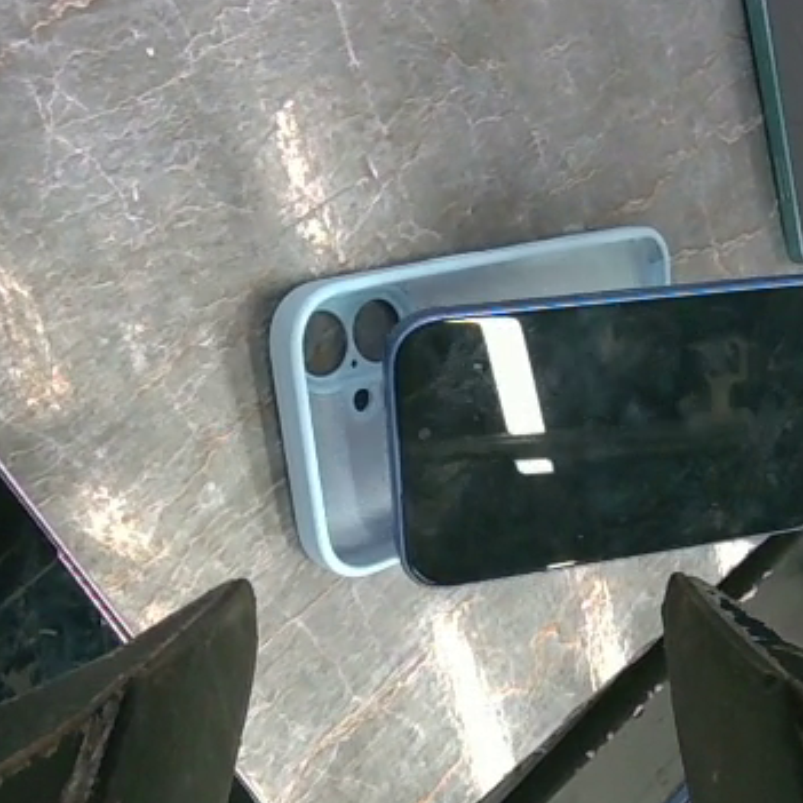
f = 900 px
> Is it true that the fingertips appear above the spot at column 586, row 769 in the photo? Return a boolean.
True.
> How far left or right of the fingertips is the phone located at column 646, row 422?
Right 4.6 cm.
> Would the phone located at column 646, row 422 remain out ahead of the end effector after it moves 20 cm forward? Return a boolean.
False
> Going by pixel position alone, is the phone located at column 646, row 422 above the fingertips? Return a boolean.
True.
